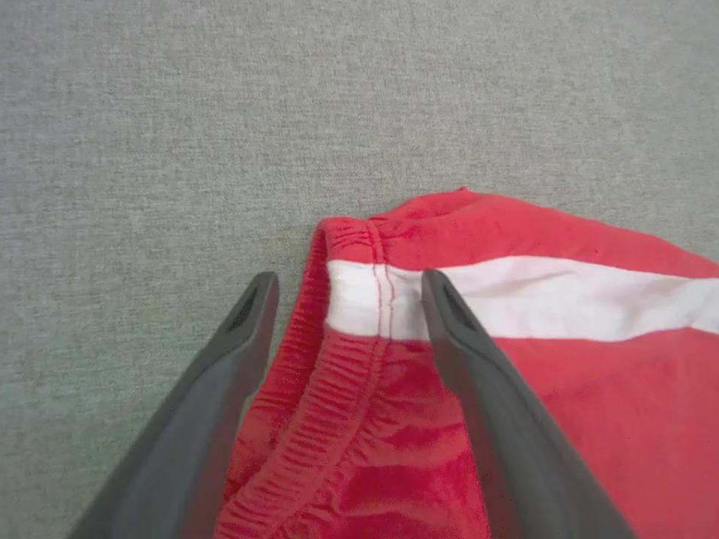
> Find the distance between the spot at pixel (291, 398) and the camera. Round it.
12 cm
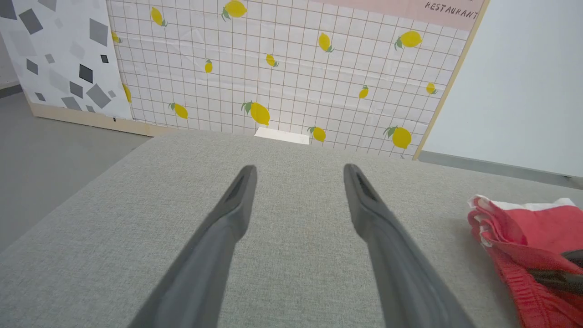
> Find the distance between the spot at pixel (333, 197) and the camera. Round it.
29 cm
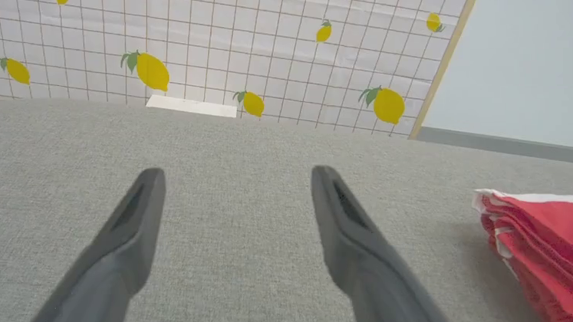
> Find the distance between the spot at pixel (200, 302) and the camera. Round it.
21 cm
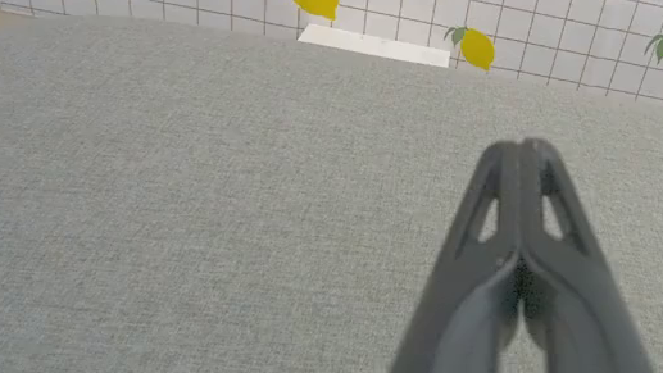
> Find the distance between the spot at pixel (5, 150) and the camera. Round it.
34 cm
